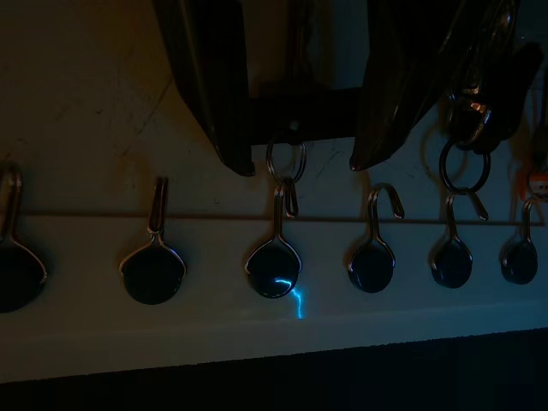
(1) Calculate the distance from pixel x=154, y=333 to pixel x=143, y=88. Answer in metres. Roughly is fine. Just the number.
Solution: 0.09
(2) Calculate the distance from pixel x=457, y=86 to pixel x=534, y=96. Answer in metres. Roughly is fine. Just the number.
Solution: 0.06
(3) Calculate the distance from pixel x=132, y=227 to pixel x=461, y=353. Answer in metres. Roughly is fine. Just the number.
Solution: 0.17
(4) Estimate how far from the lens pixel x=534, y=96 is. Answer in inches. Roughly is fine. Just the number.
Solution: 7
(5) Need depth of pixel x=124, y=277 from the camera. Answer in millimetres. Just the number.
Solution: 114
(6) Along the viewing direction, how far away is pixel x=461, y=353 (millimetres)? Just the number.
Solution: 168
